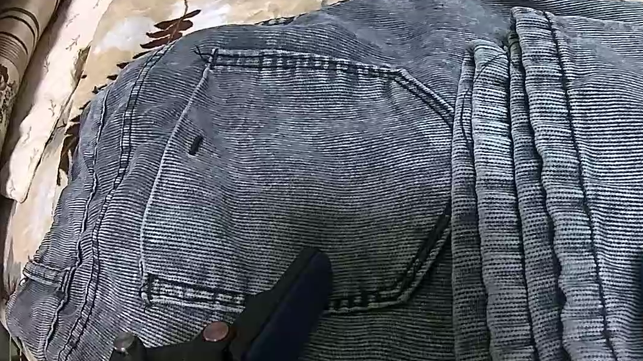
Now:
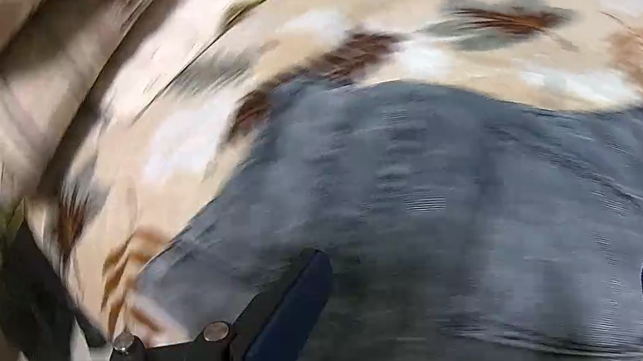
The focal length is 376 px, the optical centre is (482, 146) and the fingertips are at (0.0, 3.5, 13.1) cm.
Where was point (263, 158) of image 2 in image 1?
[68, 182]
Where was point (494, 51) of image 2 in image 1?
out of view
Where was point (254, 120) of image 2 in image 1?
[71, 151]
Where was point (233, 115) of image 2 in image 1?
[61, 156]
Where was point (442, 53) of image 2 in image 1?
[228, 6]
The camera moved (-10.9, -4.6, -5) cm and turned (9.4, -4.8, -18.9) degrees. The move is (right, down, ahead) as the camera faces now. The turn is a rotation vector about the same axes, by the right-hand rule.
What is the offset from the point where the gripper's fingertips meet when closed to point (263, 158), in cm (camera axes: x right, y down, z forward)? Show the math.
Match in image 1: (68, 182)
Lens distortion: too large to triangulate
Depth by eye ≈ 19.0 cm
Right of the camera ≈ -12.6 cm
Down from the camera ≈ 0.7 cm
From the fingertips = (right, down, depth) - fingertips = (-12.6, 0.7, 19.0) - (0.0, 3.5, 13.1) = (-12.6, -2.8, 5.9) cm
Between the fingers? no
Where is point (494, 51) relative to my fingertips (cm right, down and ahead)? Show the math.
Match in image 1: out of view, so can't triangulate
Depth by eye ≈ 33.0 cm
Right of the camera ≈ 1.0 cm
Down from the camera ≈ -8.5 cm
From the fingertips = (right, down, depth) - fingertips = (1.0, -8.5, 33.0) - (0.0, 3.5, 13.1) = (1.0, -12.0, 19.9) cm
Between the fingers? no
